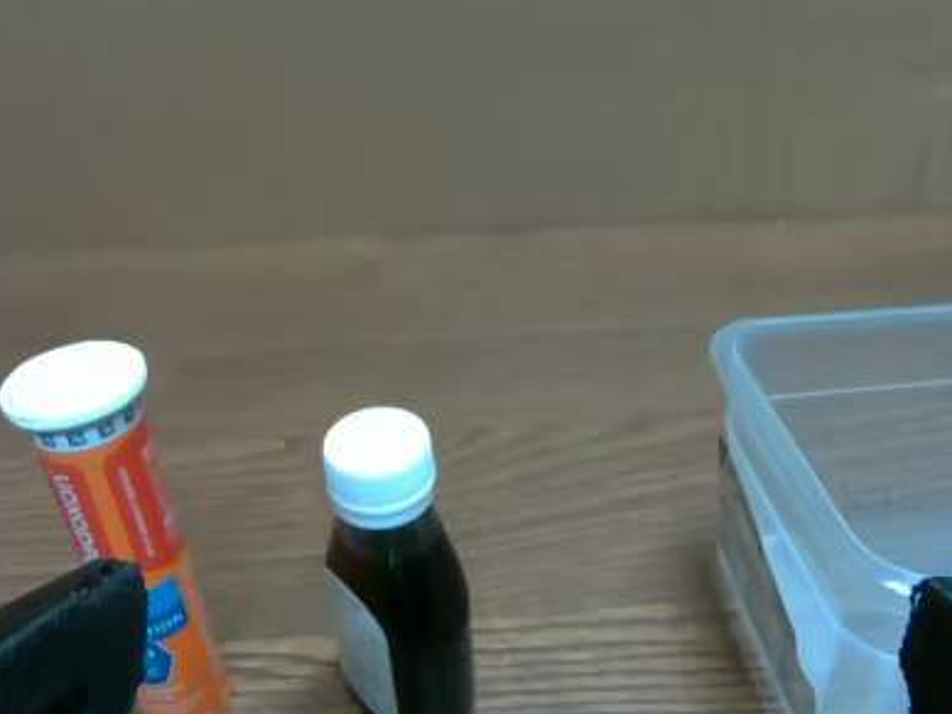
> Suppose the robot wants the container at (69, 398) to leave its view as fast as possible. Should it rotate the camera left or right?
(A) right
(B) left
(A)
> Should a planner that only sees the right half of the picture be able to grasp the container at (69, 398)?
(A) yes
(B) no
(B)
